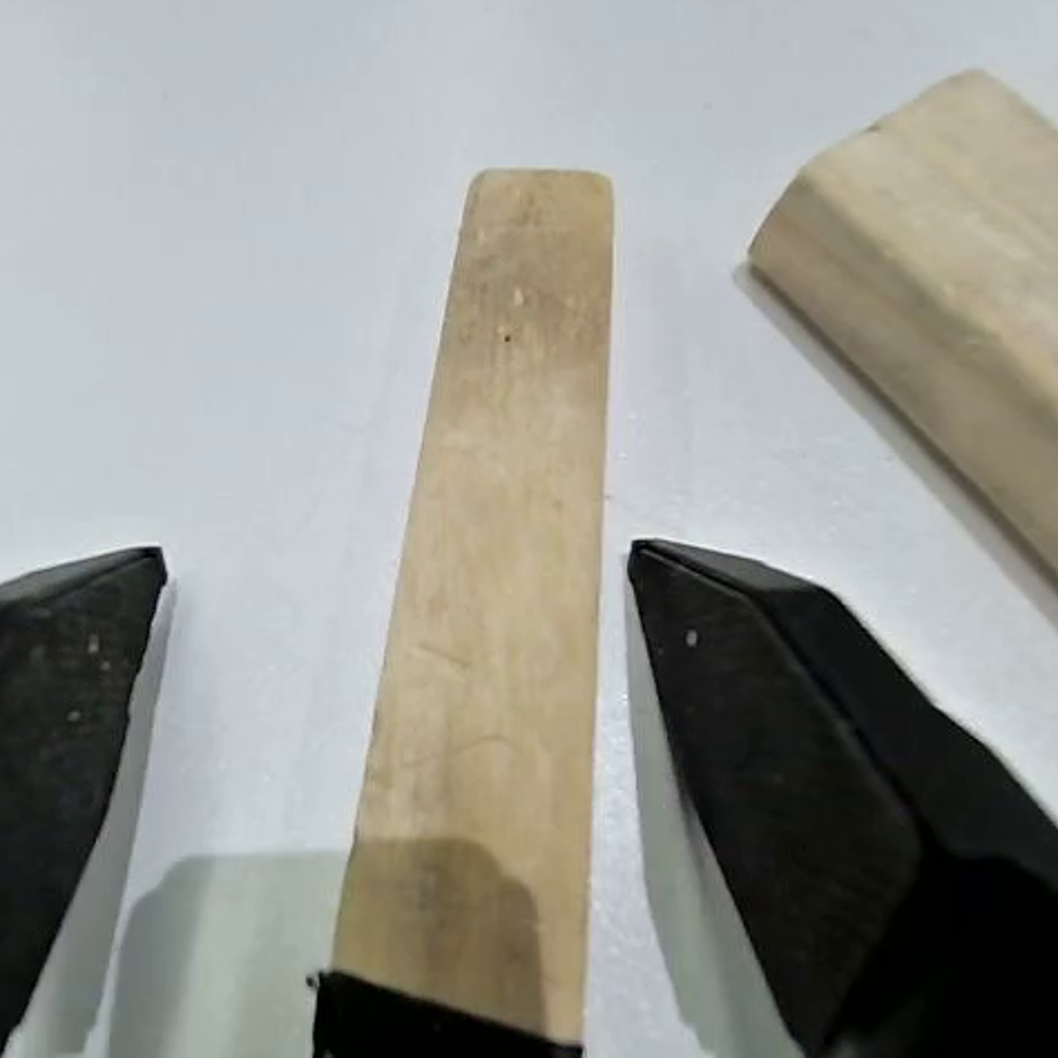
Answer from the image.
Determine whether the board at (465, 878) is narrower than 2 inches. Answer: yes
